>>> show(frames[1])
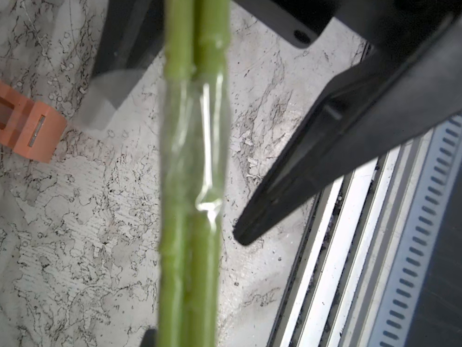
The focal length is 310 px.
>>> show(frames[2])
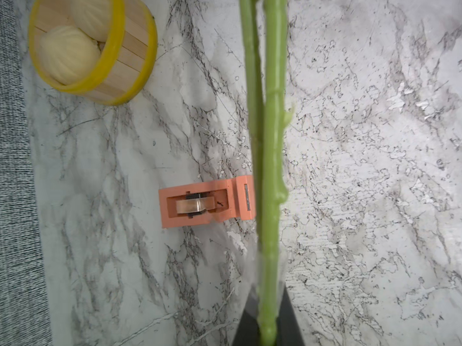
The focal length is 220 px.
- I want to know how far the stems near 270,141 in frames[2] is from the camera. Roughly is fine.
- Roughly 6 centimeters.
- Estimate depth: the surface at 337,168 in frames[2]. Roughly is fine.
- Roughly 23 centimeters.
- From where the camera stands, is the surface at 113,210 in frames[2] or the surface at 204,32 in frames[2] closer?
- The surface at 204,32 in frames[2].
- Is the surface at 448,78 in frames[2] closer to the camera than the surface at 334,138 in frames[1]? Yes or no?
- No.
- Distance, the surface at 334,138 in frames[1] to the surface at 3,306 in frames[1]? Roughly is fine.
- Roughly 31 centimeters.
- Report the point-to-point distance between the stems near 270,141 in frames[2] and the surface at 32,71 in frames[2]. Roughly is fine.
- Roughly 54 centimeters.
